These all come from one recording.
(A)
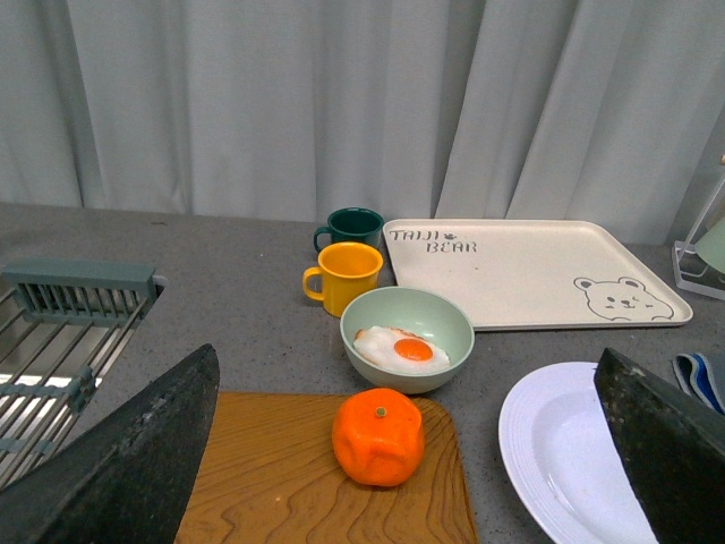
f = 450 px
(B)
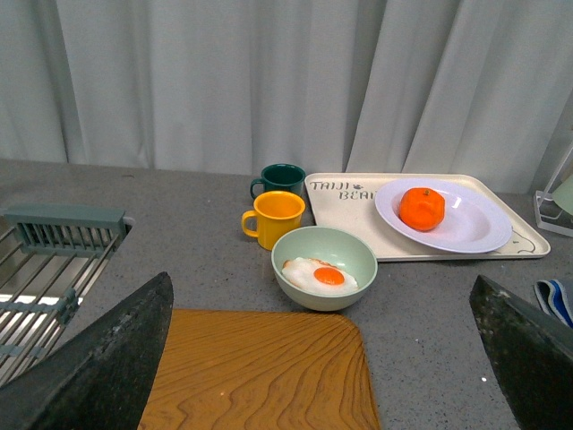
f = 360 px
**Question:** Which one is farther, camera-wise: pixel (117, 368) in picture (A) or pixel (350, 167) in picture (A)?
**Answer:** pixel (350, 167) in picture (A)

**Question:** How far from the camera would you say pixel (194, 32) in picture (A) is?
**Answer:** 60 cm

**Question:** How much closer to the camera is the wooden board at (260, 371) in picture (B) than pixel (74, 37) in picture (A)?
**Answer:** 26 cm

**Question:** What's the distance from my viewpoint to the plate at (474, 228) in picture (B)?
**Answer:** 63 cm

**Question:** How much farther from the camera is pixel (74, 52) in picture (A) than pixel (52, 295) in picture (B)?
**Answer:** 11 cm

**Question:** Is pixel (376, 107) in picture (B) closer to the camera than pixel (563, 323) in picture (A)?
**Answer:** no

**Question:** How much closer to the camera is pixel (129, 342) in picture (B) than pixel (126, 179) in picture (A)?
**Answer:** 65 cm

